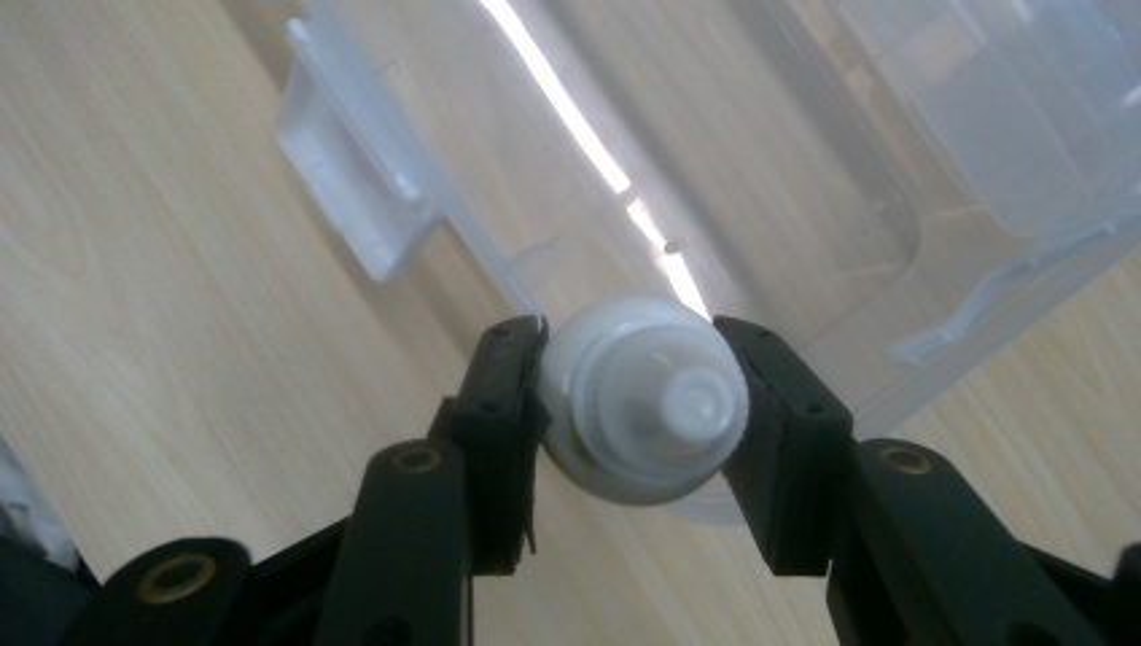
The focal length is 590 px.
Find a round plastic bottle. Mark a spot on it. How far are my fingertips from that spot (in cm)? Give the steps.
Where the fingertips would meet: at (615, 356), depth ≈ 11.2 cm
Round plastic bottle: at (641, 399), depth ≈ 7.8 cm
Ahead = object depth − fingertip depth = 7.8 − 11.2 = -3.4 cm
Right of the fingertips ≈ 0.1 cm
Down from the fingertips ≈ 0.4 cm
Straight-line distance = √(ahead² + right² + down²) = √((-3.4)² + 0.1² + 0.4²) = 3.4 cm
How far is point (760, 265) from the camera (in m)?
0.27
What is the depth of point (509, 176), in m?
0.26
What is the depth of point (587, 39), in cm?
26.7
